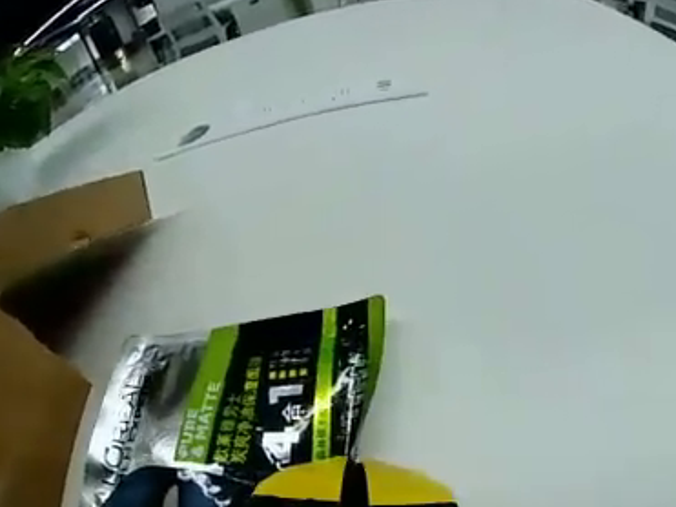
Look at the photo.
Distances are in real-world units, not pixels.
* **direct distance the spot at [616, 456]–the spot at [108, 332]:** 0.282m.
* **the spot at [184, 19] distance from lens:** 2.570m.
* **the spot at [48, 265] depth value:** 0.177m.
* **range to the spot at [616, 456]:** 0.098m.
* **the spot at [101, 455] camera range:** 0.153m.
